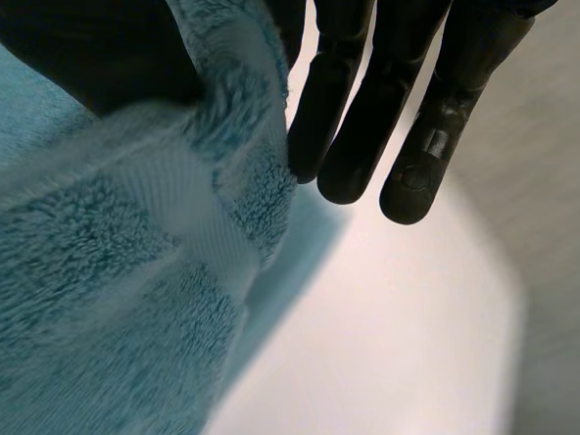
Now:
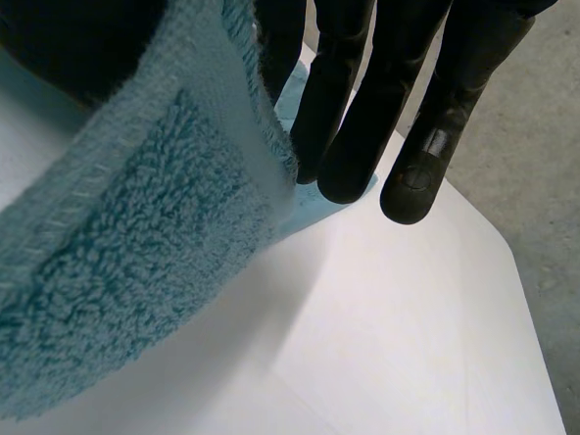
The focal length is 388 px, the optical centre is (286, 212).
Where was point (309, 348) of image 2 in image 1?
[266, 372]
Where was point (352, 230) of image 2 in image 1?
[350, 266]
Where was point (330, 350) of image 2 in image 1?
[286, 377]
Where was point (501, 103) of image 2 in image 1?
[568, 147]
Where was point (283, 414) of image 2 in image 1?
[225, 423]
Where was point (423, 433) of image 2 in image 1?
out of view
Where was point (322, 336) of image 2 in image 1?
[283, 364]
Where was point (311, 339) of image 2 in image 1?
[271, 365]
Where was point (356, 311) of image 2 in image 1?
[324, 345]
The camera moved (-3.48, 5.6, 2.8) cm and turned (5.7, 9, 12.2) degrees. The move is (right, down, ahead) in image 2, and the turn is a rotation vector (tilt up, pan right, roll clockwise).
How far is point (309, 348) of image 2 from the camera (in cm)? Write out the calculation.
Same point in image 1: (266, 372)
Lens distortion: small
With the camera's turn undone = (266, 372) rotated by (-5.7, -9, -12.2) degrees = (243, 429)
Parallax in y = 429 - 348 = 81 px
Pixels from centre = 429 - 212 = 217 px
Depth = (focal length * move down - pixels from centre * move ahead) / parallax = (388 * 5.6 - 217 * 2.8) / 81 = (2172.8 - 607.6) / 81 = 1565.2 / 81 = 19.3 cm
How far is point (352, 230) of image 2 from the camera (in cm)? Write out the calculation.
Same point in image 1: (350, 266)
Lens distortion: small
With the camera's turn undone = (350, 266) rotated by (-5.7, -9, -12.2) degrees = (304, 296)
Parallax in y = 296 - 230 = 66 px
Pixels from centre = 296 - 212 = 84 px
Depth = (focal length * move down - pixels from centre * move ahead) / parallax = (388 * 5.6 - 84 * 2.8) / 66 = (2172.8 - 235.2) / 66 = 1937.6 / 66 = 29.4 cm
